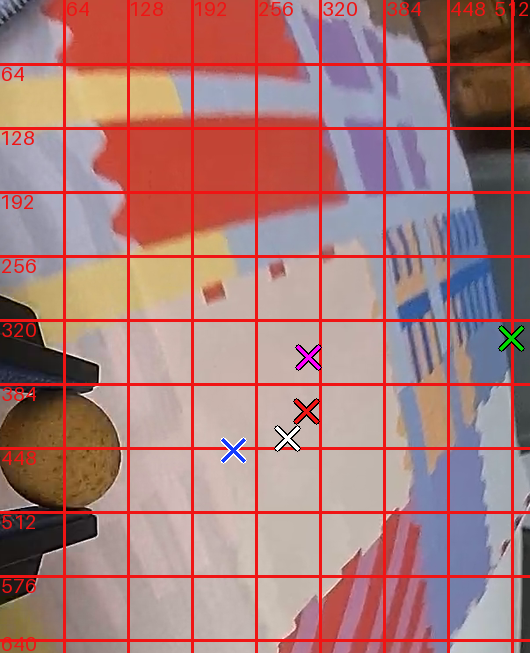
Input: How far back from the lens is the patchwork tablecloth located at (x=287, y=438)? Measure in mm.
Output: ~279 mm
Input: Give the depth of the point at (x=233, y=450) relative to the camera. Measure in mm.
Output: ~249 mm
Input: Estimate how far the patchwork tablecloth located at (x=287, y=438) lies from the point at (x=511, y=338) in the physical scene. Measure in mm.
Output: ~423 mm
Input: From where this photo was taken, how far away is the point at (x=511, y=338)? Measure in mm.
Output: ~593 mm
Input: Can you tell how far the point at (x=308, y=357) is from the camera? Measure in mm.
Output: ~299 mm
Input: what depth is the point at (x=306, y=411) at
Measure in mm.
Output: ~292 mm
